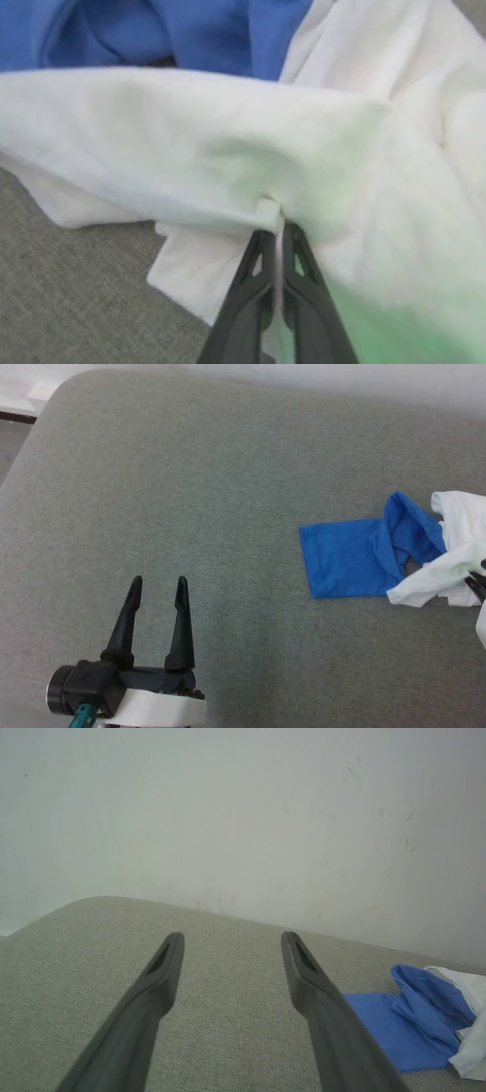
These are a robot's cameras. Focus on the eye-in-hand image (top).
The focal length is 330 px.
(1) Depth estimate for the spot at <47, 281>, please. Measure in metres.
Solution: Somewhere near 0.120 m.
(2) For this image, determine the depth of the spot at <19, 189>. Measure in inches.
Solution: Its depth is about 5.1 in.
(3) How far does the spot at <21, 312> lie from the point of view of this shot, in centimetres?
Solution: It's about 11.6 cm away.
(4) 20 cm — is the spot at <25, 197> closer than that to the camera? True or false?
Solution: True
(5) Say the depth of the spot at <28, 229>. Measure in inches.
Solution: That's 4.9 in.
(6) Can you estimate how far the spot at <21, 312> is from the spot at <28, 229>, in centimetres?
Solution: My estimate is 3.0 cm.
